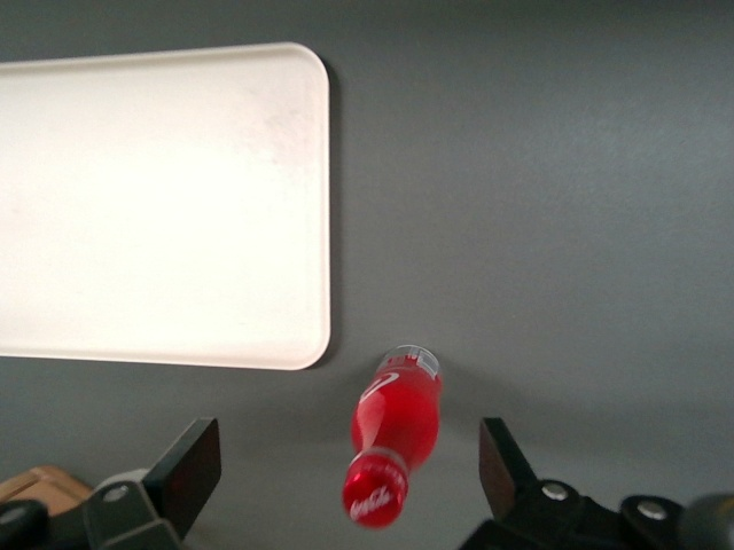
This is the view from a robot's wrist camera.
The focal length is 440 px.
**Question:** does the camera sit more than 700 mm from the point at x=661, y=165
True or false?
**Answer:** false

**Question:** Depth estimate for the point at x=93, y=40, please.
**Answer:** approx. 387 mm

**Question:** Find the distance between the point at x=86, y=416 and the point at x=258, y=198.
**Answer:** approx. 263 mm

